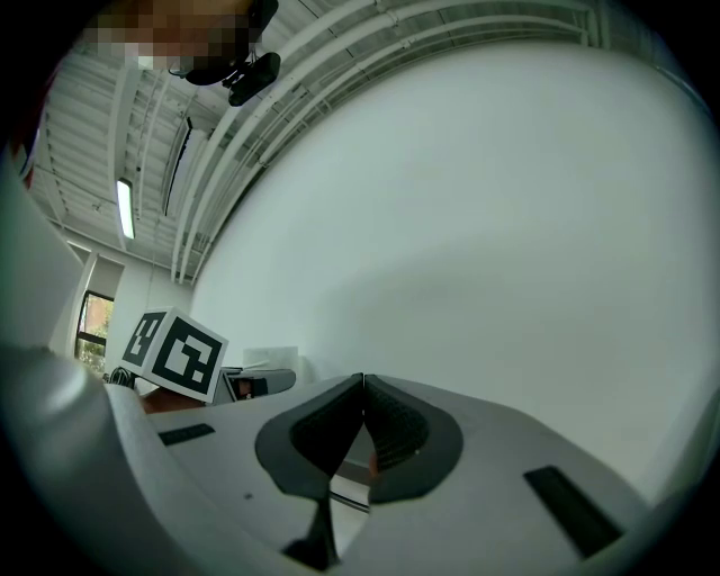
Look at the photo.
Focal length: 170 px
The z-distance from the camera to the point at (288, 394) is 0.074 metres.
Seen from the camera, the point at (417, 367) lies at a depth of 0.186 metres.
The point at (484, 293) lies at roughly 0.168 metres from the camera.
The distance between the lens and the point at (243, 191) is 1.401 metres.
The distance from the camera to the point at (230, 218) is 1.525 metres.
